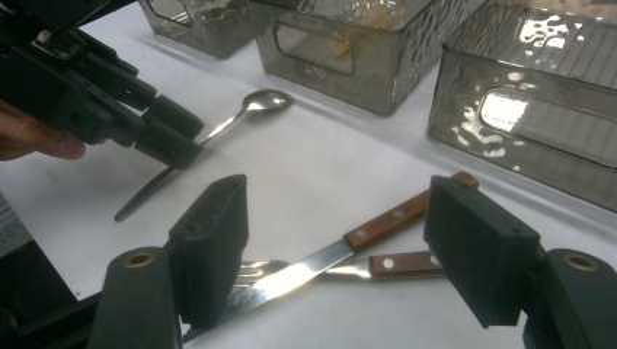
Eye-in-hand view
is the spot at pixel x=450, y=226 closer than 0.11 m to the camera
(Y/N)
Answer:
Y.
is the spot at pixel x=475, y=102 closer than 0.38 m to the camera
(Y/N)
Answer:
Y.
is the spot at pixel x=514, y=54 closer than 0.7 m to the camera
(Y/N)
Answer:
Y.
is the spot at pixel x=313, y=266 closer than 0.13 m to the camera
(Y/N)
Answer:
N.
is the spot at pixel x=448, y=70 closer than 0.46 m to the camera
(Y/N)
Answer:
Y.
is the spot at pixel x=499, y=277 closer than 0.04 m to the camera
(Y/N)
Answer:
N.
